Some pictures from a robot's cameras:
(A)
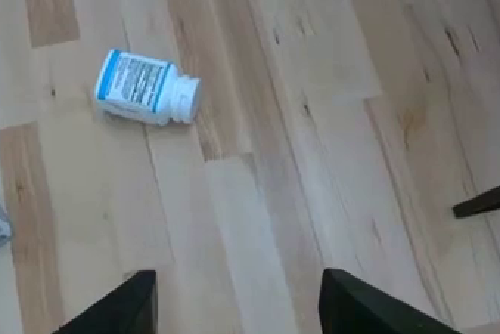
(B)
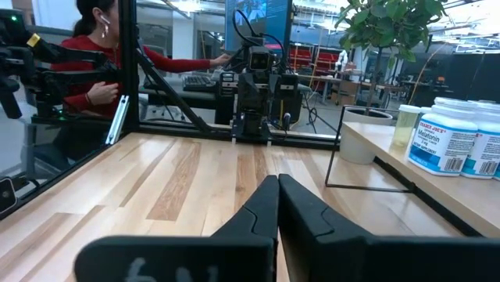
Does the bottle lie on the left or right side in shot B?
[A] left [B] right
B

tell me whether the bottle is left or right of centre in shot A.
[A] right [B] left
B

